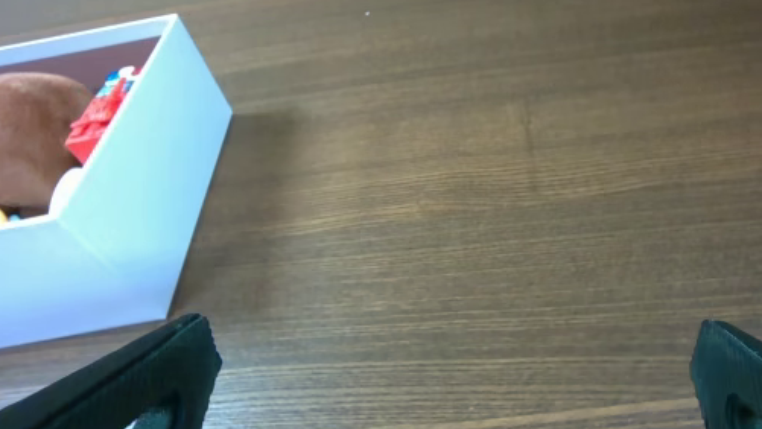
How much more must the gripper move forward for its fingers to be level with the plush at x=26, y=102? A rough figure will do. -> Looks like 22 centimetres.
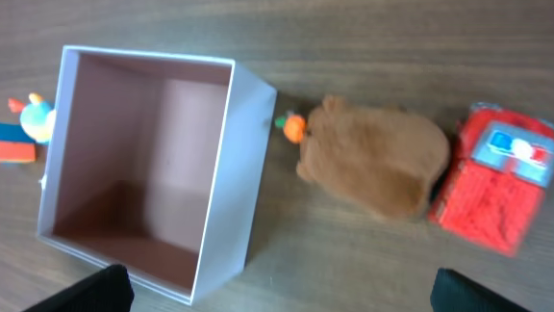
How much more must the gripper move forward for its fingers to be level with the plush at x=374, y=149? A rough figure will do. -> Looks like 14 centimetres.
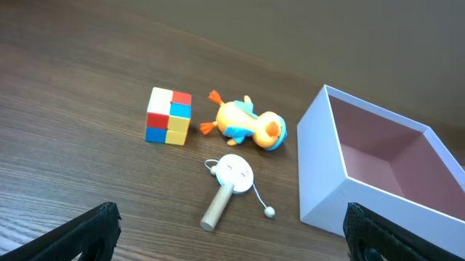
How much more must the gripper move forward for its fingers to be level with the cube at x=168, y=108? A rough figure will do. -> Looks like 19 centimetres.
